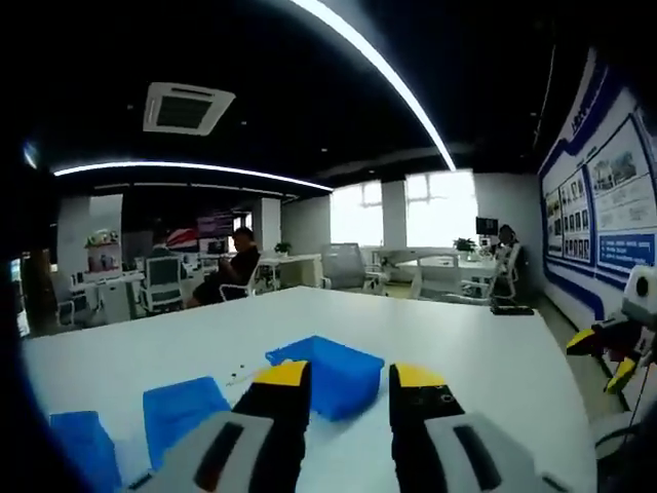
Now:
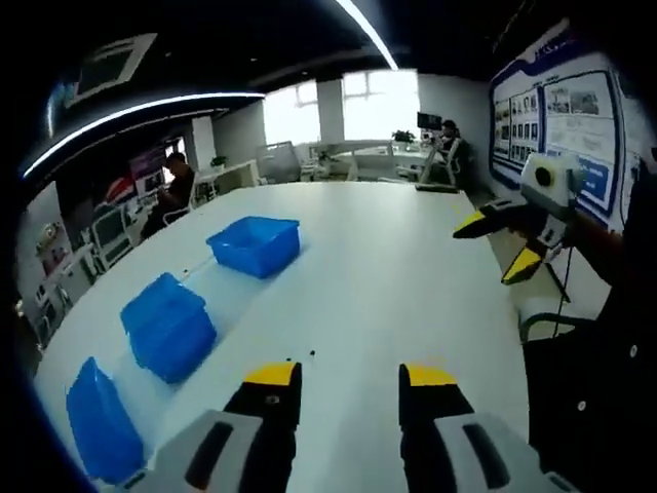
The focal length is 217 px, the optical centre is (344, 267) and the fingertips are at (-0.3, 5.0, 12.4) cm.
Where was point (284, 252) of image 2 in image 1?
[361, 397]
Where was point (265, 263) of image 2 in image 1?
[337, 405]
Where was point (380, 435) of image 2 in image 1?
out of view
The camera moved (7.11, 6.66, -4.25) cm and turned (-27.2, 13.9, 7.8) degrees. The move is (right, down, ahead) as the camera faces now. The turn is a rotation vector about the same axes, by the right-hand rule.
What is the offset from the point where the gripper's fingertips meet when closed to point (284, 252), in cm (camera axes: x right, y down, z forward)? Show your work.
Same point in image 1: (361, 397)
Lens distortion: too large to triangulate
Depth ≈ 36.3 cm
Right of the camera ≈ -10.2 cm
Down from the camera ≈ -2.6 cm
From the fingertips = (right, down, depth) - fingertips = (-10.2, -2.6, 36.3) - (-0.3, 5.0, 12.4) = (-9.9, -7.6, 23.9) cm
Would closing now pinch that exact spot? no
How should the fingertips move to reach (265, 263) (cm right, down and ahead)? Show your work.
Same point in image 1: (337, 405)
Lens distortion: too large to triangulate
Depth ≈ 32.8 cm
Right of the camera ≈ -12.5 cm
Down from the camera ≈ -0.6 cm
From the fingertips = (right, down, depth) - fingertips = (-12.5, -0.6, 32.8) - (-0.3, 5.0, 12.4) = (-12.2, -5.6, 20.4) cm
Would closing now pinch that exact spot? no
